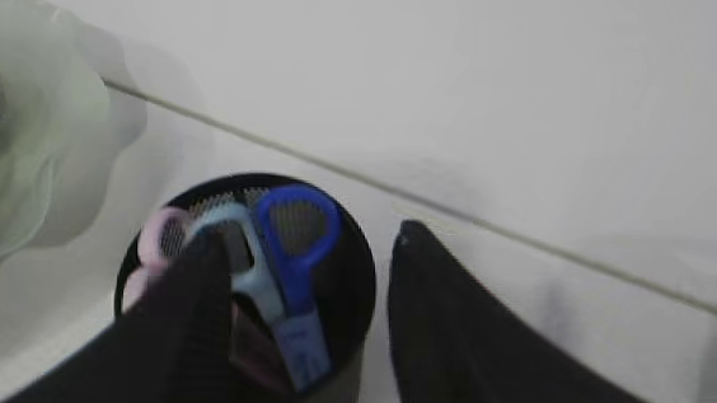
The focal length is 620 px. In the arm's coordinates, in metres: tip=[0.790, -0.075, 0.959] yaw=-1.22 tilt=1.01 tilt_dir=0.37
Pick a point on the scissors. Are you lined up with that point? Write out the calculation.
Scissors: pixel (286, 266)
Going straight down, the gripper lands at: (311, 348)
Gap right in the image ≈ -0.008 m
Gap up in the image ≈ 0.023 m
Image right, in the arm's axes = (cos(yaw), sin(yaw)) = (cos(-1.22), sin(-1.22)) = (0.344, -0.939)
Image up, in the arm's axes = (-sin(yaw), cos(yaw)) = (0.939, 0.344)
Move = gap right × image right + gap up × image up = -0.008 × (0.344, -0.939) + 0.023 × (0.939, 0.344) = (0.019, 0.015) m
Target = tip + move = (0.790, -0.075) + (0.019, 0.015) = (0.809, -0.060) m
Distance to move = √(0.019² + 0.015²) = 0.024 m
Lined up (within 0.02 m)? 0.024 ≥ 0.02, so no
